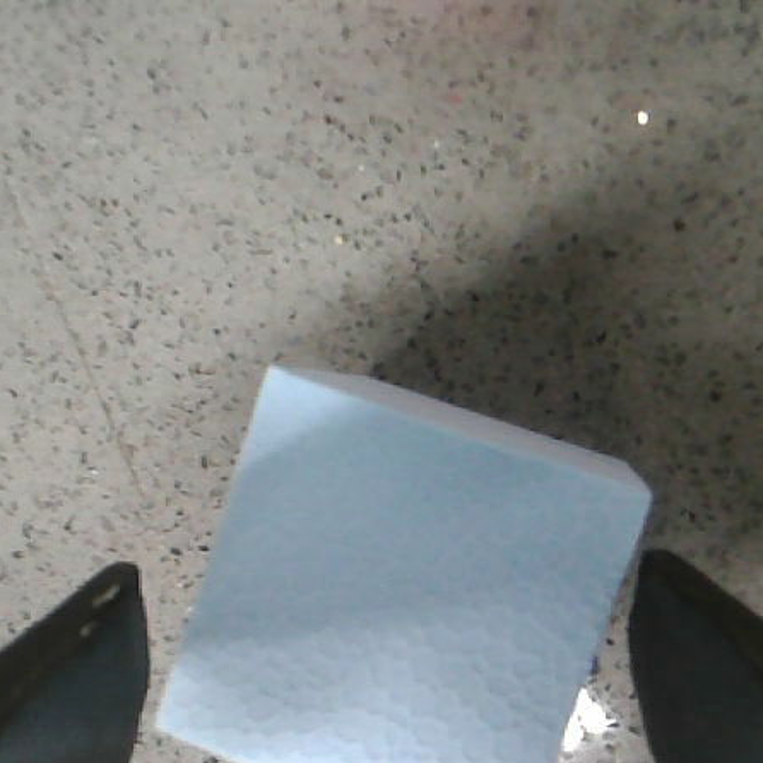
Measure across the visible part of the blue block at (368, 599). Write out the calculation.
Real span ≈ 5.8 cm
Edge pixels: (214, 549), (587, 671)
Apparent span = √((587 − 214)² + (671 − 549)²) = 392 px
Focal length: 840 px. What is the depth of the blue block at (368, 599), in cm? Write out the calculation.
Depth = focal length × real span ÷ apparent span = 840 × 5.8 ÷ 392 = 12.4 cm
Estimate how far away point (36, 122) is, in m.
0.209
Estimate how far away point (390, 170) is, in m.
0.189
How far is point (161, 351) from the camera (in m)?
0.200
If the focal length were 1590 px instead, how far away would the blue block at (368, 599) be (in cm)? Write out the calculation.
Depth = focal length × real span ÷ apparent span = 1590 × 5.8 ÷ 392 = 23.5 cm
